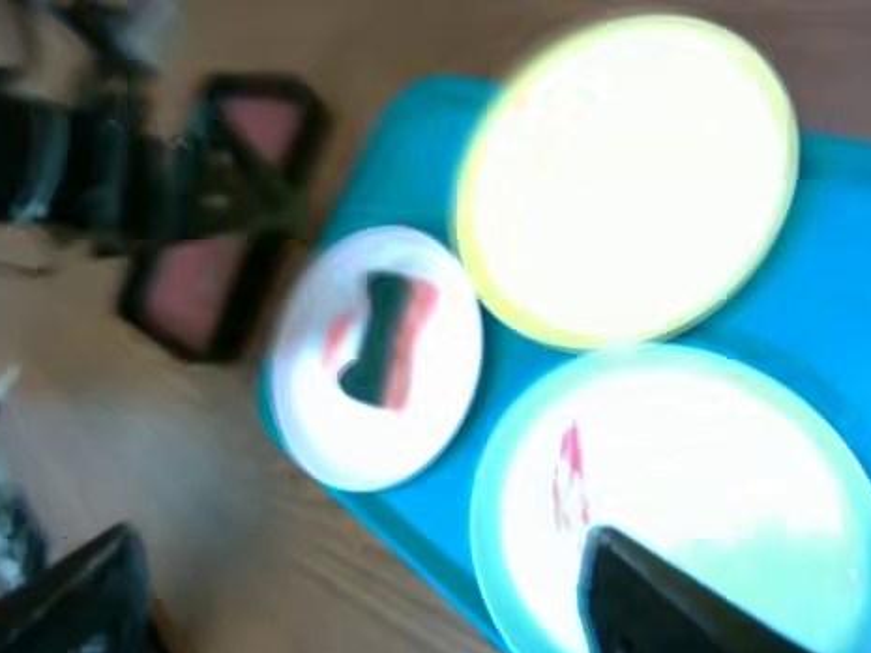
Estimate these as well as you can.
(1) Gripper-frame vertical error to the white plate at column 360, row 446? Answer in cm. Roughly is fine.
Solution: The TCP, moving up or down in the gripper's own frame to center on the white plate at column 360, row 446, needs to go 17 centimeters down.
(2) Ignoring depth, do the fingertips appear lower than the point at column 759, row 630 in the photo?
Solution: No.
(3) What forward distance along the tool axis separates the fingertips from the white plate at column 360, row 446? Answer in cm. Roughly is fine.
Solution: For the fingertips to be even with the white plate at column 360, row 446, the arm must advance 28 centimeters.
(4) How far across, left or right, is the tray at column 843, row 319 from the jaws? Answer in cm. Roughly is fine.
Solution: In the left-right direction, the tray at column 843, row 319 is displaced from the claw by 22 centimeters right.
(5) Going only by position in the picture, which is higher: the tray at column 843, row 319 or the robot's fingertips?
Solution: In the picture, the tray at column 843, row 319 appears higher than the robot's fingertips.
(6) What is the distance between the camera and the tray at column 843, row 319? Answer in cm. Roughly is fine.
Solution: The camera depth at the tray at column 843, row 319 is 27 centimeters.
